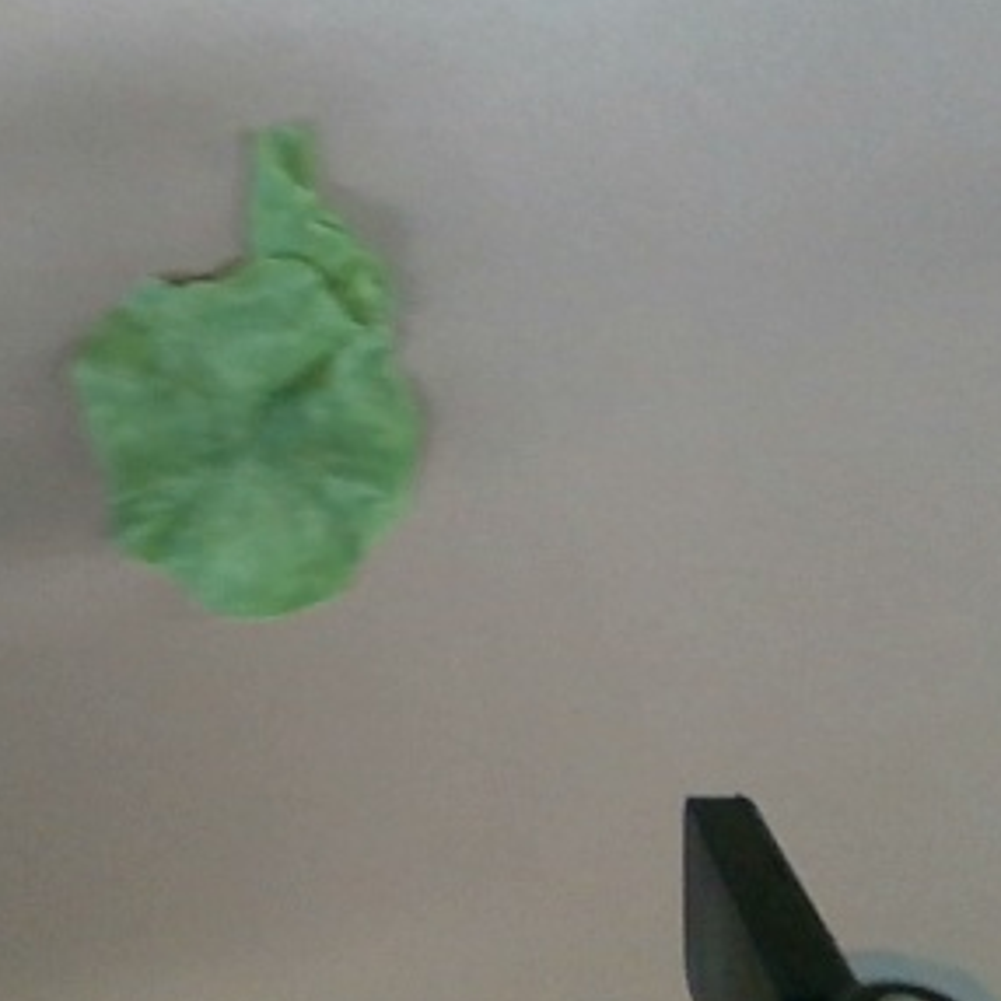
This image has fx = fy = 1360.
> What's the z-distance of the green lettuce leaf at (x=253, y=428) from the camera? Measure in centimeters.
41.3 centimeters
